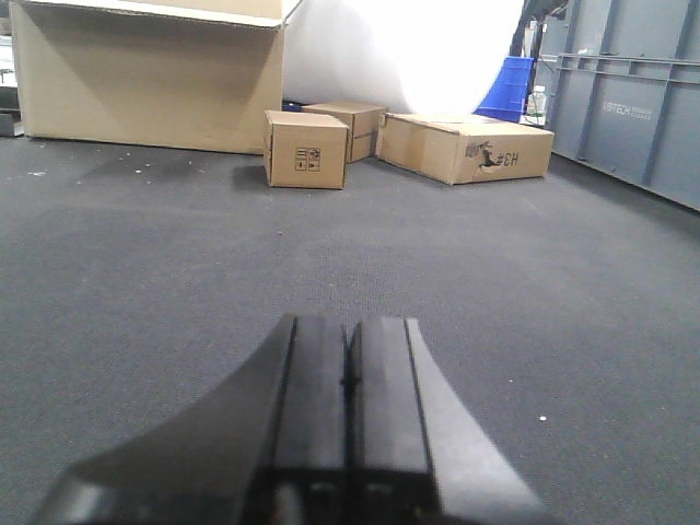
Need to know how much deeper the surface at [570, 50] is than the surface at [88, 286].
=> About 74.1 cm further away.
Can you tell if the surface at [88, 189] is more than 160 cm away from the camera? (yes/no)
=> no
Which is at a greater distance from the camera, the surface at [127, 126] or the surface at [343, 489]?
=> Farther: the surface at [127, 126]
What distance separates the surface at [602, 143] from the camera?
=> Around 107.7 cm.
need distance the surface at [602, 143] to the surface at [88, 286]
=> I'd say 98.5 cm.
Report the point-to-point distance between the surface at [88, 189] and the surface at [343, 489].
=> 71.2 cm or so.
